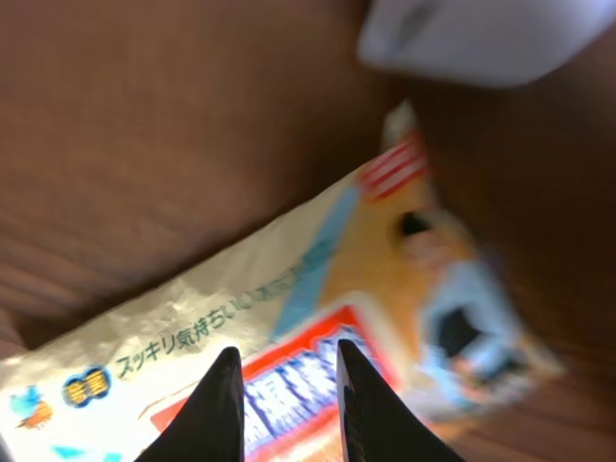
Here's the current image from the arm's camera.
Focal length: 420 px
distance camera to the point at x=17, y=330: 0.189 m.
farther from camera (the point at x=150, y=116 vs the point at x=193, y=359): The point at x=150, y=116.
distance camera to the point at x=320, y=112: 0.211 m.
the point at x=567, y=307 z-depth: 0.216 m.
